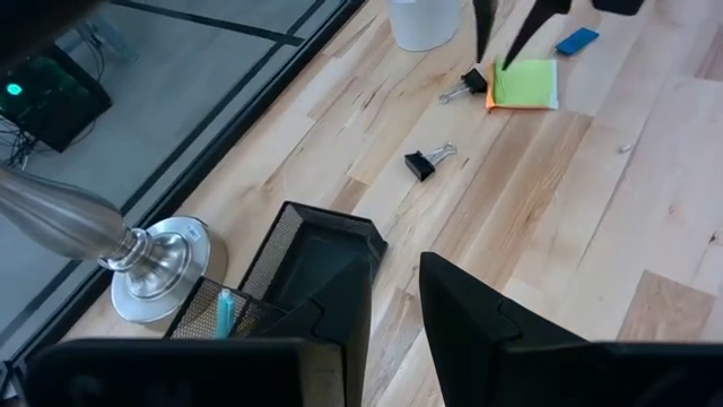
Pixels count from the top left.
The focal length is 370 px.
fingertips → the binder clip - 31.2 cm
